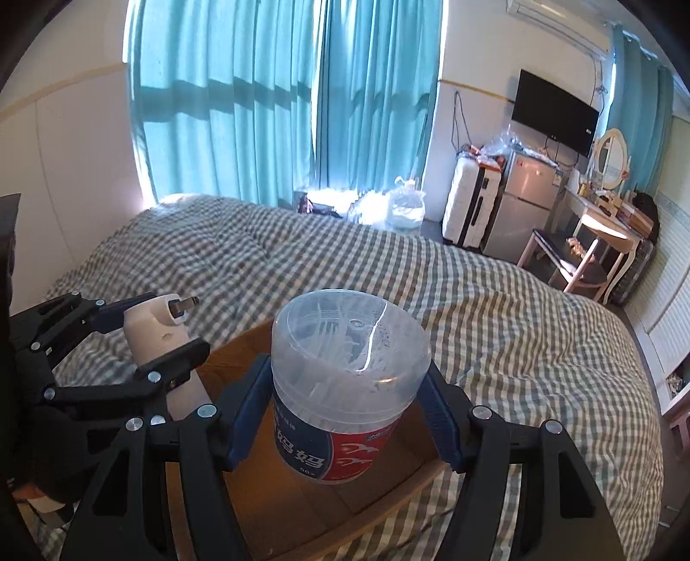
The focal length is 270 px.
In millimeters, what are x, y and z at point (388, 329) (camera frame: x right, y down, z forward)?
(17, 16, 105)

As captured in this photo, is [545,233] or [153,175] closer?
[153,175]

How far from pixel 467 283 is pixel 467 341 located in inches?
4.46

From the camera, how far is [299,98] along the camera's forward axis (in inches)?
60.02

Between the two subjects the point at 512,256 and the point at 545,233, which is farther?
the point at 512,256

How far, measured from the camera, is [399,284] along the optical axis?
42.8 cm

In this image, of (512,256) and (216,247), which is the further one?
(512,256)

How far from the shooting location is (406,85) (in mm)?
1530

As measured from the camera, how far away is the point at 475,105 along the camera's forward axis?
1.395m

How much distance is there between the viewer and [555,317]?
383mm

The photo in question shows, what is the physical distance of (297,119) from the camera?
157.9 centimetres

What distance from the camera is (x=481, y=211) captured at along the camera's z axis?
1.507 meters

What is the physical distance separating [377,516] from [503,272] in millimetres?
451

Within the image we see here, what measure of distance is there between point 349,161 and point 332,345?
2.247 metres

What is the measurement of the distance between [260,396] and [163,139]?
1.119 m

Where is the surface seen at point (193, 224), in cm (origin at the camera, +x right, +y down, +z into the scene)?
(-32.7, -14.2, 49.8)

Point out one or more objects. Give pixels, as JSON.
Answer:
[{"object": "clear-lidded jar", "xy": [345, 389]}]

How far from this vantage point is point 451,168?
69.71 inches
